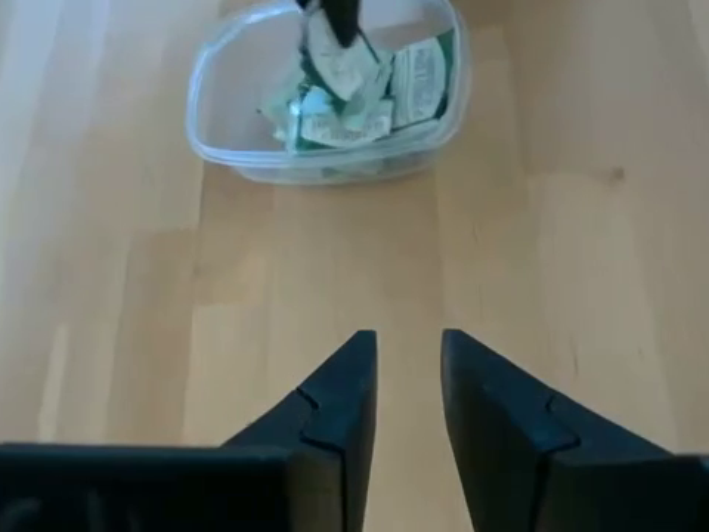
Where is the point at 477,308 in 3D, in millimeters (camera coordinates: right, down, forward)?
(62, 21, 240)

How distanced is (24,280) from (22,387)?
7.0 centimetres

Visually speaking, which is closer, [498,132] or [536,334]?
[536,334]

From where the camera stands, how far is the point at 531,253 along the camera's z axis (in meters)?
0.243

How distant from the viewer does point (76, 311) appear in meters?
0.290

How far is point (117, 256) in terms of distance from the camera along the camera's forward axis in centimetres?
29.6

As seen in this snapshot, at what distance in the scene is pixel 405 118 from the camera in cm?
24.4

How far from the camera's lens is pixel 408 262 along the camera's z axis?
255mm

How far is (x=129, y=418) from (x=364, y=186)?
0.184 meters

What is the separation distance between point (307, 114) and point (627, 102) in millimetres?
170

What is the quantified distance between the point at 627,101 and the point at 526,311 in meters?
0.128

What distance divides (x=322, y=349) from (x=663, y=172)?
19.5 centimetres

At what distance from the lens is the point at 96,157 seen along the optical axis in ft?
1.069

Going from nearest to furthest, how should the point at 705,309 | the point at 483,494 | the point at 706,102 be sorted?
1. the point at 483,494
2. the point at 705,309
3. the point at 706,102

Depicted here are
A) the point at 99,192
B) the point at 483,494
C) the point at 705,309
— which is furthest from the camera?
the point at 99,192

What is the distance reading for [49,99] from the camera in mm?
353

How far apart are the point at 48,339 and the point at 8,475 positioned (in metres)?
0.302

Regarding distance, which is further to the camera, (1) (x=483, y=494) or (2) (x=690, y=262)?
(2) (x=690, y=262)

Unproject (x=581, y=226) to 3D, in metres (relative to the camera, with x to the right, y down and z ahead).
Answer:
(0.114, -0.020, 0.241)

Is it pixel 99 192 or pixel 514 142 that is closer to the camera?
pixel 514 142

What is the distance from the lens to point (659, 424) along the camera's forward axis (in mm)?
207

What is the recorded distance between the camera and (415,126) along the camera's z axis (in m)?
0.240

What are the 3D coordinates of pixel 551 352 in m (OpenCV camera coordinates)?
(0.093, 0.041, 0.226)
